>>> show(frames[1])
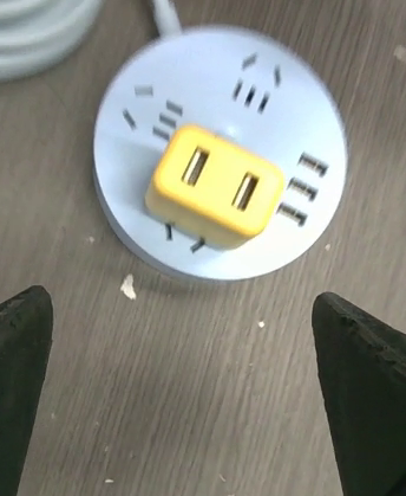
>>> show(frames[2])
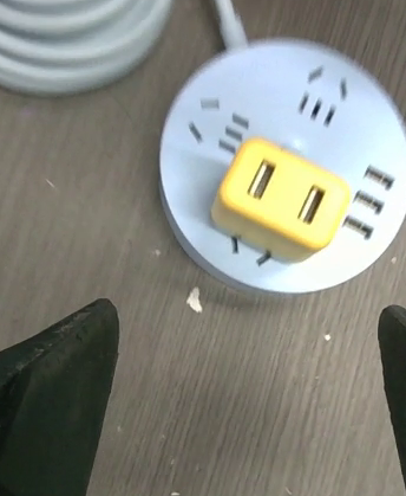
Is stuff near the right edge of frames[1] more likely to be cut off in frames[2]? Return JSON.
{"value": "yes"}

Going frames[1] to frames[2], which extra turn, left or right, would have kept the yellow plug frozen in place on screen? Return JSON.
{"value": "right"}

